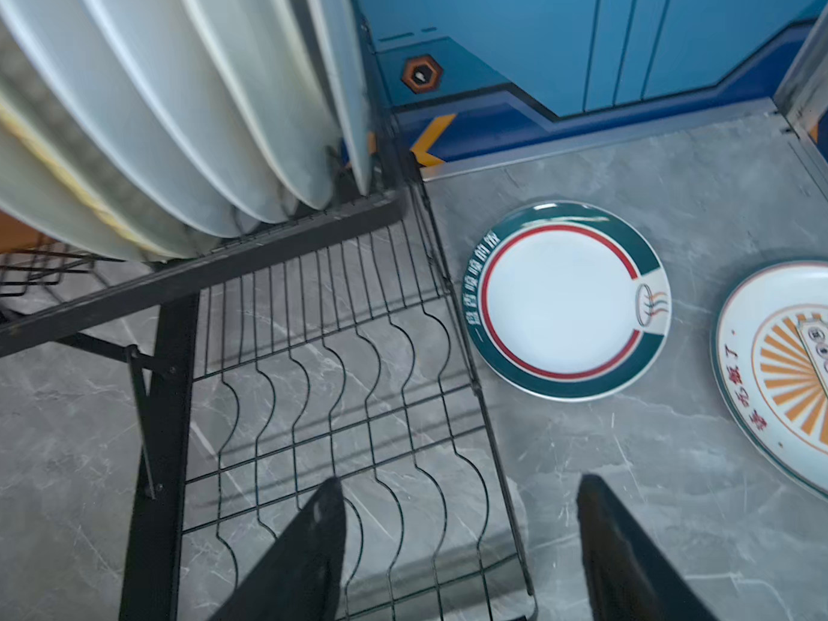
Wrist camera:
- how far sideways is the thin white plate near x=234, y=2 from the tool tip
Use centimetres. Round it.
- 7 cm to the left, approximately.
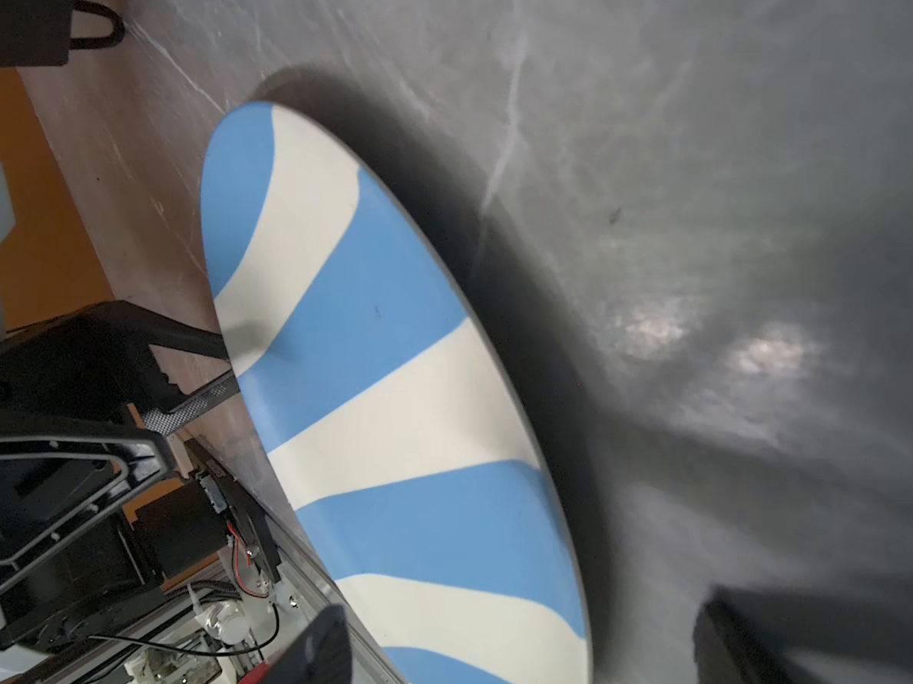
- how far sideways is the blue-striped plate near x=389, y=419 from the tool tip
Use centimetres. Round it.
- 4 cm to the left, approximately.
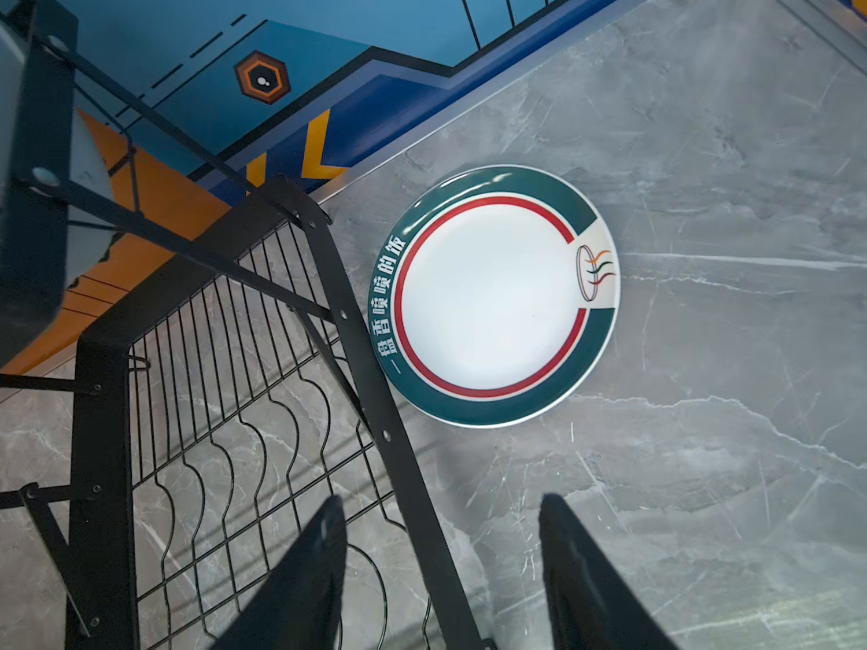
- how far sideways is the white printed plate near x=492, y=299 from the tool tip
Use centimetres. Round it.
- 4 cm to the right, approximately.
